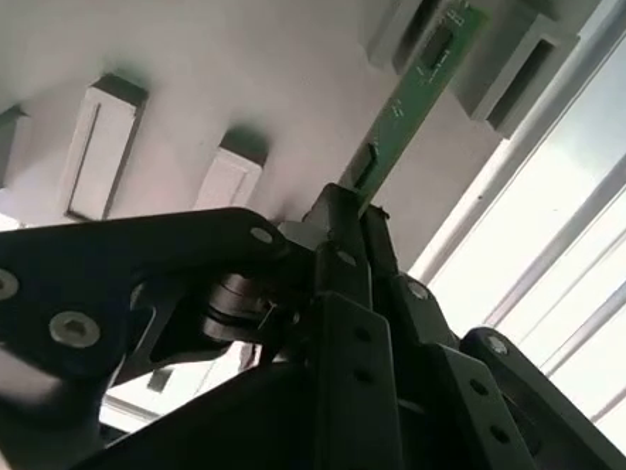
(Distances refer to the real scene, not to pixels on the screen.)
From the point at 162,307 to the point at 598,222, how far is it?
0.615ft

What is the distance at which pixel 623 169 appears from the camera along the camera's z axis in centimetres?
21.1

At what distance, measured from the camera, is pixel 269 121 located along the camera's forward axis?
0.657ft

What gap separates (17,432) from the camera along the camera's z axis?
68mm

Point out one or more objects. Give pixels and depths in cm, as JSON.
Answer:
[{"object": "raised slotted holder", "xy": [414, 4], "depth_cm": 16.0}, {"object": "flat grey plastic fixture tray", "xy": [186, 44], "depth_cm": 18.9}]

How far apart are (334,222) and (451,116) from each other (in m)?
0.08

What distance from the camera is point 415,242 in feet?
0.73

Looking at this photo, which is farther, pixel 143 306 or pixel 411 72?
pixel 411 72

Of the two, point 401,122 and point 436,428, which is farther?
point 401,122

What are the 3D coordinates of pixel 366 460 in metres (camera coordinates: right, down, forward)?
(0.007, 0.028, 0.069)

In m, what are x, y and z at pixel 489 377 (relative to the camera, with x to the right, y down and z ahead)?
(0.032, 0.026, 0.100)

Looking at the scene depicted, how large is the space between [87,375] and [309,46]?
0.477 feet

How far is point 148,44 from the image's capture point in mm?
189

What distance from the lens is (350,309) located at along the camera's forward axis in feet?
0.33

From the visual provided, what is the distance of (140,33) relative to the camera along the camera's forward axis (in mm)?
188

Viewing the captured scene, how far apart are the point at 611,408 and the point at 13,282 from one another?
282 millimetres

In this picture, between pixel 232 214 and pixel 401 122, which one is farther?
pixel 401 122

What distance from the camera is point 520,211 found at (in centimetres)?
22.2
